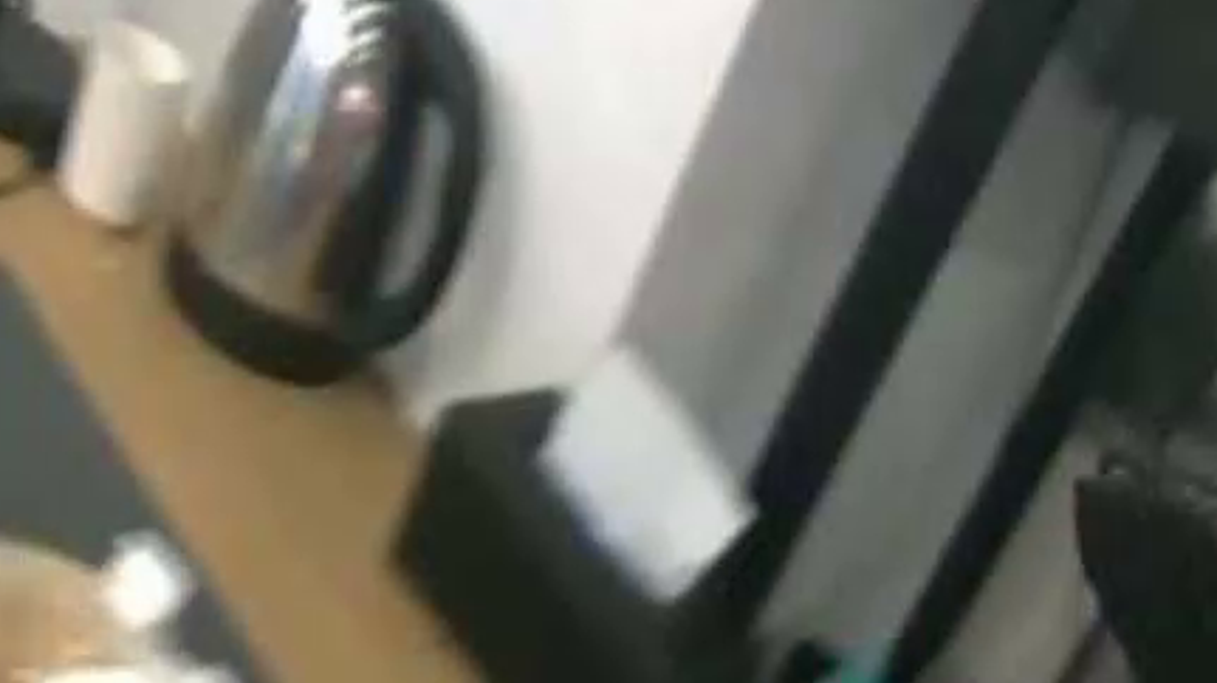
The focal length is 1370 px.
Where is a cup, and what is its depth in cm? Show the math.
Position in the image: (139, 83)
Opposite edges: (70, 113), (175, 137)
Size in the image = √((175 - 70)² + (137 - 113)²) = 108 px
True size ≈ 7.7 cm
Distance from the camera = focal length × true size / size in the image = 1370 × 7.7 / 108 = 97.7 cm
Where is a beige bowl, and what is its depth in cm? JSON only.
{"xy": [35, 605], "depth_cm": 62.3}
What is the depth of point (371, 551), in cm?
89.7
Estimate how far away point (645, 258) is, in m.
0.91
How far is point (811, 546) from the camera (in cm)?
113.9
